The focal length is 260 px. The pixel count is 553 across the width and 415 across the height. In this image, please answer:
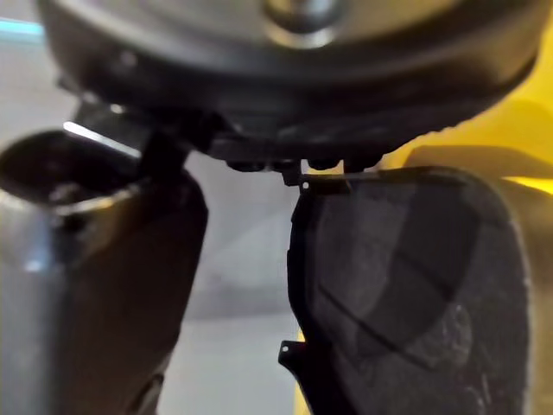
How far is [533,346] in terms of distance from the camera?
7.1 centimetres

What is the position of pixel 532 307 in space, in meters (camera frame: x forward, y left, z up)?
(0.072, -0.070, -0.027)

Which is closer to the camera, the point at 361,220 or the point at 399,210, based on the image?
the point at 399,210

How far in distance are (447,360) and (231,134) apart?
0.385 feet

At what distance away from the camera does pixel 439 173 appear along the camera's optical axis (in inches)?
4.45

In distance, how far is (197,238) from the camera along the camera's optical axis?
7.0 cm

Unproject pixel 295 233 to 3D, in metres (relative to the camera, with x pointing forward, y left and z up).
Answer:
(0.286, -0.015, -0.023)

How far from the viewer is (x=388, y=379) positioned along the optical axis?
0.477ft

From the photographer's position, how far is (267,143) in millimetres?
68

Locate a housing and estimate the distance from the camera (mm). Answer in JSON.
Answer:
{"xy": [406, 295], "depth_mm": 136}

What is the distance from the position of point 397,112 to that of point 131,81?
53mm

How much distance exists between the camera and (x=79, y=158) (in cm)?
4.9

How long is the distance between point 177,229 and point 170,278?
1.3cm

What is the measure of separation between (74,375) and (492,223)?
11.8 cm

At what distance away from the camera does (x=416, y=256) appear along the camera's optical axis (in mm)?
130

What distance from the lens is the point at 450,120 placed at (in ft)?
0.209

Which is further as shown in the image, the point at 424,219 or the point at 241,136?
the point at 424,219

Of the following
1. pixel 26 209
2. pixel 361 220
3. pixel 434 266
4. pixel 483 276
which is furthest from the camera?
pixel 361 220
